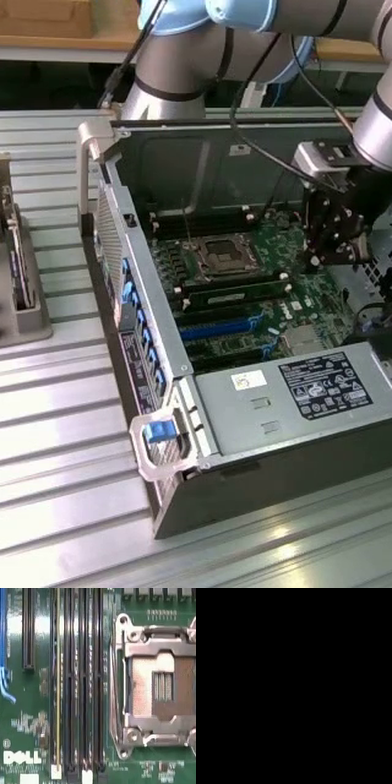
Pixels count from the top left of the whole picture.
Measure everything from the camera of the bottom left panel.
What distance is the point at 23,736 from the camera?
0.646ft

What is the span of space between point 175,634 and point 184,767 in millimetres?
96

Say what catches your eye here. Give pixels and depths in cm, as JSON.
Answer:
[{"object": "processor socket", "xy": [164, 685], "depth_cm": 21.9}]

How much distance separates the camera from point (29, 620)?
202 mm

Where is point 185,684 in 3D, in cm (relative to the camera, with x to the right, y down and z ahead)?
(6.2, -0.1, 22.1)

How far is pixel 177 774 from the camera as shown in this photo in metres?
0.22

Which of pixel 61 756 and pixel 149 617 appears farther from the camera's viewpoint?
pixel 149 617

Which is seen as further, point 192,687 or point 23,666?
point 192,687

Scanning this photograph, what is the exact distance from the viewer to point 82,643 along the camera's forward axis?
209 mm

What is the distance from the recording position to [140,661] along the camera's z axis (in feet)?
0.71

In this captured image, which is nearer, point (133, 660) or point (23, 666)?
point (23, 666)

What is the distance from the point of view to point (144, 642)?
217 mm

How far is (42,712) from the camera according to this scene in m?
0.20

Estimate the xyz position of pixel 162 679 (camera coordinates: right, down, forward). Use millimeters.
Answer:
(45, -5, 218)

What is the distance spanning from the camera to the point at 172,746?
218mm

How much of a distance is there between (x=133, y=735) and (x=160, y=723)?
2.1 cm

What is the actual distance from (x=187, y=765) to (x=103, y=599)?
134 mm
